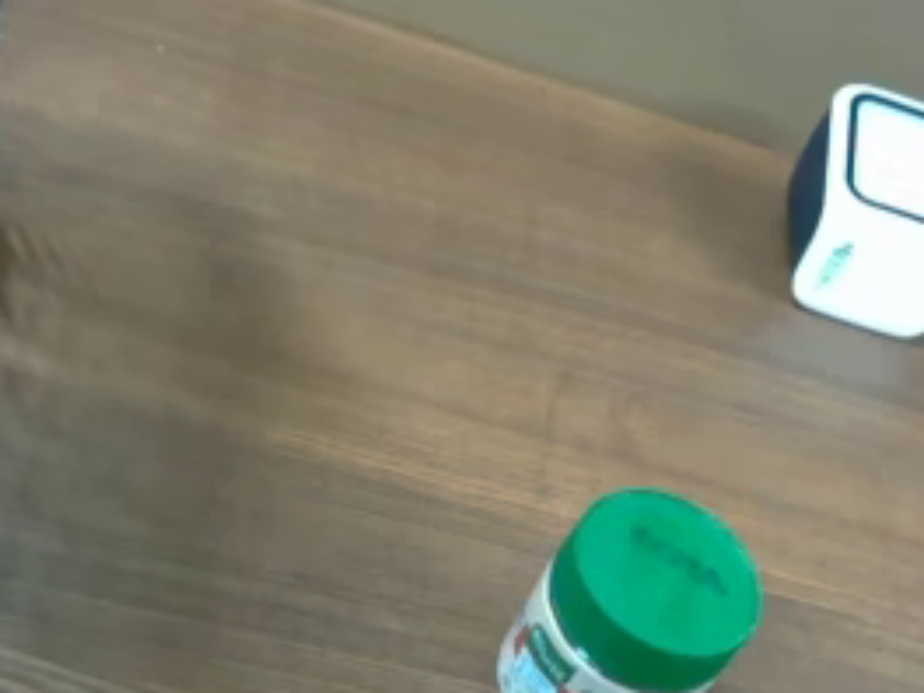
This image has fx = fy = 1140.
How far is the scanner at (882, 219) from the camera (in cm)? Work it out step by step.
Real span: about 14.4 cm
Opposite edges: (882, 89), (882, 334)
Span in the image = 334 - 89 = 245 px
Depth = focal length * real span / span in the image = 1140 * 14.4 / 245 = 67.0 cm
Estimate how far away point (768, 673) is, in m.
0.460
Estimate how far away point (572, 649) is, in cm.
36.8
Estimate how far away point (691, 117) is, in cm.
76.3
